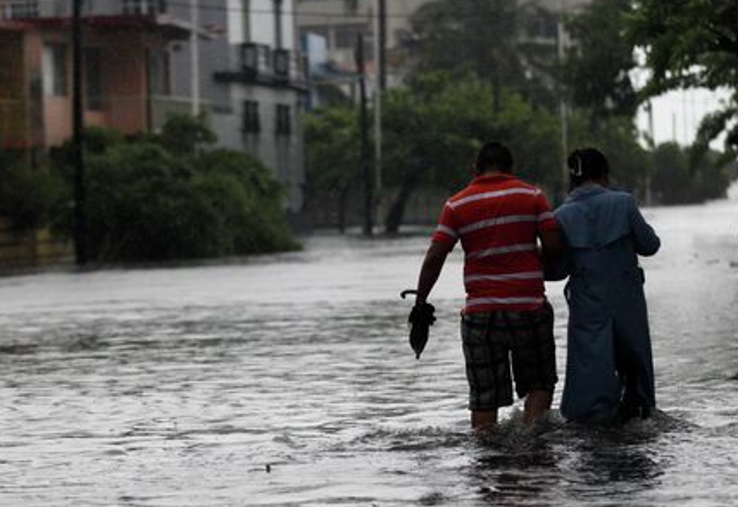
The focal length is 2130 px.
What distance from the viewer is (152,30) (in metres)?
64.1

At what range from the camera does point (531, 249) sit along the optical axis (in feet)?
37.0

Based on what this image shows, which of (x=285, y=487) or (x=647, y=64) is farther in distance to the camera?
(x=647, y=64)

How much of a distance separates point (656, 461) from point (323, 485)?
1669mm

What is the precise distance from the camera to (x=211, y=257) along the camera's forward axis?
52.6m

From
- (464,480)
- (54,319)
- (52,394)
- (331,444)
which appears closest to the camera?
(464,480)

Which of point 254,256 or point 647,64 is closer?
point 647,64

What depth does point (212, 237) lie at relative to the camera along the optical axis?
5323 centimetres

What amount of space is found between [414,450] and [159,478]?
1.49 meters

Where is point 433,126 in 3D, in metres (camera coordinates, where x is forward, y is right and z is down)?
(79.74, 2.42, -4.75)

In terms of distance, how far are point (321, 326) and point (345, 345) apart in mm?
3218

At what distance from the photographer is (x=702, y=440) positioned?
11282 millimetres

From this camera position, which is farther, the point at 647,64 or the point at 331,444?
the point at 647,64

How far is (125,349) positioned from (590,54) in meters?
39.0

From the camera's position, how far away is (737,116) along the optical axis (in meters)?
53.9

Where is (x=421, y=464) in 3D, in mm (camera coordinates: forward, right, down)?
(10601, 261, 1050)

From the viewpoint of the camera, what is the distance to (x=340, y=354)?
18.7m

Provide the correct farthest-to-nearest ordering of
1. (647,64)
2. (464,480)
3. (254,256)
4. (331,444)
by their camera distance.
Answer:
(254,256), (647,64), (331,444), (464,480)

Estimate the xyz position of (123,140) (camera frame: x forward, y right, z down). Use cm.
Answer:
(5708, -659, -303)

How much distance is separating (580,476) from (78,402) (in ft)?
19.2

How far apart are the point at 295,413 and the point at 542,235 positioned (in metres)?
2.85

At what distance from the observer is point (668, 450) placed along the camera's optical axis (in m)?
10.8

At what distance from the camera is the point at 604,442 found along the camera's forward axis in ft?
36.4
